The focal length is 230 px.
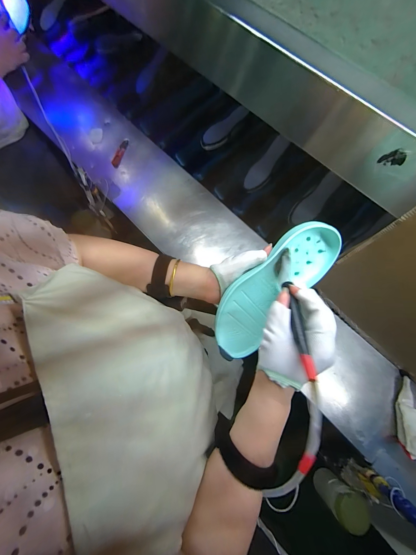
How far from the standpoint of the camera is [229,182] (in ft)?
2.46

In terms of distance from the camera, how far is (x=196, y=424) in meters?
0.24

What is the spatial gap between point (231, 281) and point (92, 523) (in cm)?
25.9

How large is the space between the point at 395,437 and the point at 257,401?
0.51m

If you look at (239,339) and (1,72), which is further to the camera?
(1,72)

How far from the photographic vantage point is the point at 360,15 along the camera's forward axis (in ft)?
0.96

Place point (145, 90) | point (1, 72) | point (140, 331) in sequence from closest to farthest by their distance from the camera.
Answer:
point (140, 331) < point (1, 72) < point (145, 90)

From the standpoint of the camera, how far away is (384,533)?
0.66 meters

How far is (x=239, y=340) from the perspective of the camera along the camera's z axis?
0.33 meters

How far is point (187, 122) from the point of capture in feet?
2.63

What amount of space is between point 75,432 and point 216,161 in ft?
2.63

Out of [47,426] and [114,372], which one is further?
[114,372]

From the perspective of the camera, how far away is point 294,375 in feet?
0.76

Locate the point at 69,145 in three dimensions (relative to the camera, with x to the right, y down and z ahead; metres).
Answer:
(-0.459, -0.438, 0.750)

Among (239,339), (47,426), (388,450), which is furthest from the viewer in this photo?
(388,450)

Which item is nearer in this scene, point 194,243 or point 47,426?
point 47,426

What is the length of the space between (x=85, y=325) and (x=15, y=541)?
0.13 metres

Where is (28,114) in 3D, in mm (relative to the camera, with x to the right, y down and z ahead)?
(-639, -583, 808)

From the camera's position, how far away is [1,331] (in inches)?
6.27

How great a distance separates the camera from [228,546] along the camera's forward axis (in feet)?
0.73

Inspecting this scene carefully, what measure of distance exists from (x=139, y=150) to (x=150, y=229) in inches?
11.09

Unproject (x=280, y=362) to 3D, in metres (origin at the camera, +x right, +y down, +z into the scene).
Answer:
(0.077, 0.090, 0.241)

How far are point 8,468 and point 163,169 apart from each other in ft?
2.47
